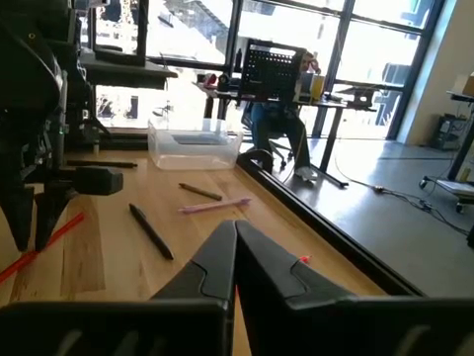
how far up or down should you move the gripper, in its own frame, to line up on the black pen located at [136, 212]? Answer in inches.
down by 6.2 inches
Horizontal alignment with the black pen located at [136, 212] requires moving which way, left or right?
left
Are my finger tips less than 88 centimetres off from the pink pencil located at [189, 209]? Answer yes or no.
yes
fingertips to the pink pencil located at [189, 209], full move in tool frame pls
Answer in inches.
left by 1.6 inches / down by 6.7 inches / forward by 14.5 inches
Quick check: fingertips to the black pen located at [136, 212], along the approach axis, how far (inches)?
13.1 inches
